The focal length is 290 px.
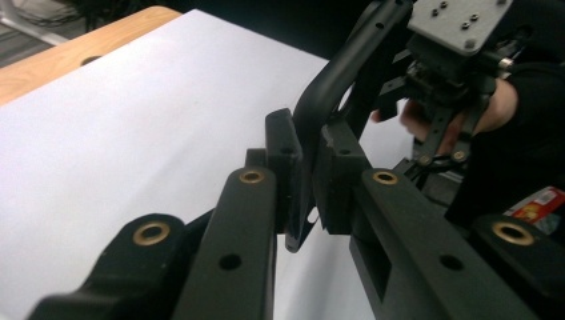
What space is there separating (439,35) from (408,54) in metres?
0.05

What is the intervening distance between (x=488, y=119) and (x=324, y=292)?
21.7cm

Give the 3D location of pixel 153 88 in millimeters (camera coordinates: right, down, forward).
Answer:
(-190, -106, 425)

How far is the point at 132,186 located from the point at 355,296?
258mm

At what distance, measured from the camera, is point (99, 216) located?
11.16 inches

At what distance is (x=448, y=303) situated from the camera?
0.05 metres

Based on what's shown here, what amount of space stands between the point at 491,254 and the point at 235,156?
0.33 meters

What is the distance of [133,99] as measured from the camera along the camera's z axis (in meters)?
0.40

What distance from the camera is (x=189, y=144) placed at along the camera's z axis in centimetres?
36.8

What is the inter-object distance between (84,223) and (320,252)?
23.5 cm

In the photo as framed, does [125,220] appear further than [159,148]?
No

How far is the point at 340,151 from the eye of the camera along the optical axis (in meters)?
0.09

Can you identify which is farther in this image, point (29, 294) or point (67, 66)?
point (67, 66)

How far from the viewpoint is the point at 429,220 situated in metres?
0.07

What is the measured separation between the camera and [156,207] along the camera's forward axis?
11.90 inches

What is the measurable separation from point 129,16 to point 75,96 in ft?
0.97

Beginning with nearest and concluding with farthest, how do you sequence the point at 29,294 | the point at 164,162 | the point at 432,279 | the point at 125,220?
the point at 432,279
the point at 29,294
the point at 125,220
the point at 164,162

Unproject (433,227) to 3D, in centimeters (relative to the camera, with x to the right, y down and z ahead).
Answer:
(3.3, 1.5, 6.3)

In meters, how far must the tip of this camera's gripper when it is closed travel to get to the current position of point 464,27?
0.15

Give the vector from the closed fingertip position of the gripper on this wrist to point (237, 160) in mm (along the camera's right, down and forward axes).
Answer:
(-61, 5, 258)

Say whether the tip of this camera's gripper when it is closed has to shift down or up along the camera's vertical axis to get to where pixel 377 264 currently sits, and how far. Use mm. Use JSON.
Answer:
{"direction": "down", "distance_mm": 33}

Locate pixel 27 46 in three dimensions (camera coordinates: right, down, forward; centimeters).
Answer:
(-129.4, -57.9, 145.7)

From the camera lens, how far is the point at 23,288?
23.2cm

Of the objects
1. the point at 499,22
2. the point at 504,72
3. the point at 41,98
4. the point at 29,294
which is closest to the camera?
the point at 499,22

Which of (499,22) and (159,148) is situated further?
(159,148)

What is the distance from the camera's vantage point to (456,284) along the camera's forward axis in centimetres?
5.0

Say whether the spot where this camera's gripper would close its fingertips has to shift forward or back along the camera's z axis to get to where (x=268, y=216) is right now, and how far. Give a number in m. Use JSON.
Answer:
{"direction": "back", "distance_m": 0.040}
